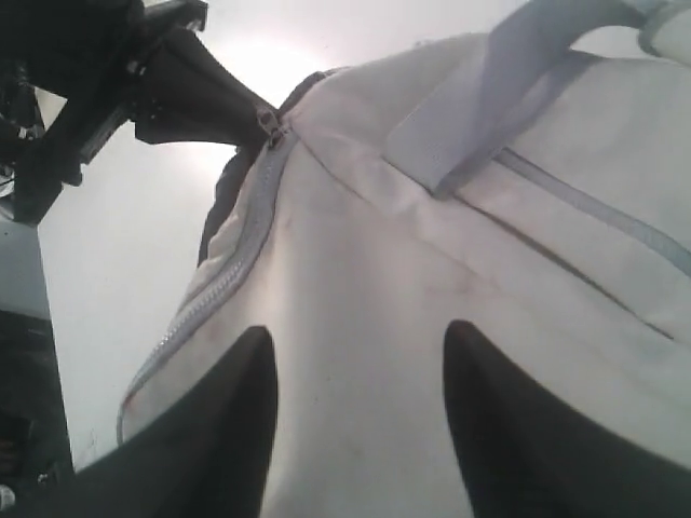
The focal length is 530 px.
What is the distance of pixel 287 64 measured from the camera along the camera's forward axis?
608mm

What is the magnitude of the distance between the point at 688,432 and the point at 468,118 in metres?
0.17

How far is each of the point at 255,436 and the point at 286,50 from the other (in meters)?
0.59

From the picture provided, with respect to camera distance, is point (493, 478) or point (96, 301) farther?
point (96, 301)

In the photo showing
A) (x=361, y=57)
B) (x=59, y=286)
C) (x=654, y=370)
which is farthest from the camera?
(x=59, y=286)

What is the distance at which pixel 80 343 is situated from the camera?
0.65 metres

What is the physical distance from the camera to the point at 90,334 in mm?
643

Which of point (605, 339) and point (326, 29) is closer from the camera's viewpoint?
point (605, 339)

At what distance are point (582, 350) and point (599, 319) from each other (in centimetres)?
1.4

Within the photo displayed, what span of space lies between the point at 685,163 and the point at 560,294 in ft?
0.26

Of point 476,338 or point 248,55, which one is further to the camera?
point 248,55

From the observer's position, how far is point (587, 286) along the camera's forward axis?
0.23m

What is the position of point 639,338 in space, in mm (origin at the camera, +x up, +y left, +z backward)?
(-40, -116, -211)

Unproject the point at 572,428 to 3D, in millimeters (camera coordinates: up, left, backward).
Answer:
(-27, -32, -75)

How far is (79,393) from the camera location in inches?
23.55

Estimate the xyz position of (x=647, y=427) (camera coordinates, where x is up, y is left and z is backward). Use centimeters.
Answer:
(-7.1, -11.1, -19.7)

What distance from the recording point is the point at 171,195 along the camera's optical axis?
0.67 metres

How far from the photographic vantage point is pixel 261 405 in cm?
10.5

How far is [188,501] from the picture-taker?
6.3cm

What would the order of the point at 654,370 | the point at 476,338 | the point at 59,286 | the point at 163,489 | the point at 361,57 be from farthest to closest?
1. the point at 59,286
2. the point at 361,57
3. the point at 654,370
4. the point at 476,338
5. the point at 163,489

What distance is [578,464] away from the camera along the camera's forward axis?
6.5 centimetres

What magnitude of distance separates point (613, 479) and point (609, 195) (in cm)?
21.1
